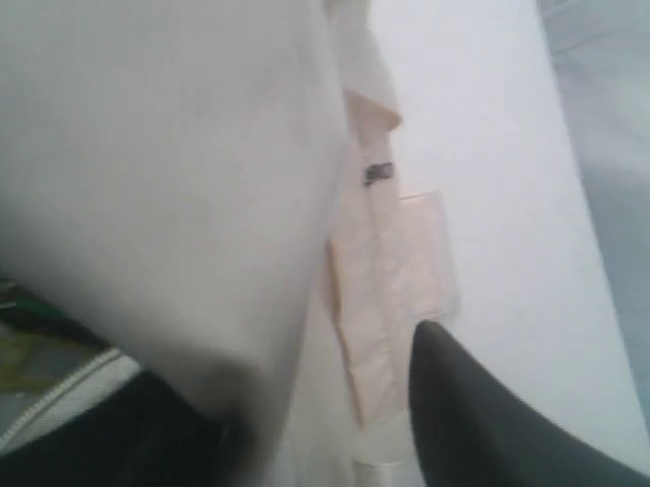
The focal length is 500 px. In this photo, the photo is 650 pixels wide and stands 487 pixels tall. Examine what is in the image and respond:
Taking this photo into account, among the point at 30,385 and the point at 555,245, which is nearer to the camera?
the point at 30,385

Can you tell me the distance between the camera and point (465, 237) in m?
0.447

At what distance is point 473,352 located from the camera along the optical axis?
44.1 centimetres

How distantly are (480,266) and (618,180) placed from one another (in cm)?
24.1

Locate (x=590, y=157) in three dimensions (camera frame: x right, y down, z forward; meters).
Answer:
(0.311, -0.075, 0.589)

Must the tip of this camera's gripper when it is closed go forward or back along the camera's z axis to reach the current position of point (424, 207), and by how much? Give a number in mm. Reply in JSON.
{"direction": "forward", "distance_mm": 306}

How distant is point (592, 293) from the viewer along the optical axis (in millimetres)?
520

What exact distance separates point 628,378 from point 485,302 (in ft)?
0.706

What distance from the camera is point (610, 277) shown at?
538 millimetres

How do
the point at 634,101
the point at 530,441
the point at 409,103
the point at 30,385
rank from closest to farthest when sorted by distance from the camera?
the point at 530,441
the point at 30,385
the point at 409,103
the point at 634,101

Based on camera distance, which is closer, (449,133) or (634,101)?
(449,133)

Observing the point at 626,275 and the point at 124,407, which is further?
the point at 626,275

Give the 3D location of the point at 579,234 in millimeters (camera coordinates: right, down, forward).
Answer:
(262, 13, 518)

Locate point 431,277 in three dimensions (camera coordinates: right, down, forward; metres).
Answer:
(0.090, 0.047, 0.423)

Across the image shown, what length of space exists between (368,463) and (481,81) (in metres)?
0.342

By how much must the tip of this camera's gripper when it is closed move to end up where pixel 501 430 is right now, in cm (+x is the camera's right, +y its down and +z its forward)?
(2.7, -0.1, -4.6)

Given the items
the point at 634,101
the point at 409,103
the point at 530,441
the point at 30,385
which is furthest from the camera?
the point at 634,101

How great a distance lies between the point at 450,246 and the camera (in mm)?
437

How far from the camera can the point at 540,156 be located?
1.639 ft

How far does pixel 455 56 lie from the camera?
0.457 meters

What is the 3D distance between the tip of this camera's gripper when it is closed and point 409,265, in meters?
0.297

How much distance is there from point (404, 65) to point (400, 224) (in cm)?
13.8

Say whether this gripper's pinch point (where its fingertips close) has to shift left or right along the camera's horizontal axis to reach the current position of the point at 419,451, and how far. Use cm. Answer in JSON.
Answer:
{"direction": "right", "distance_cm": 2.1}

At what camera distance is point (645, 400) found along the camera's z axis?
54.3 cm

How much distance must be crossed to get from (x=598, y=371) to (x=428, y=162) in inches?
11.42

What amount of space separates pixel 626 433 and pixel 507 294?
0.220 meters

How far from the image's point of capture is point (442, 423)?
0.095m
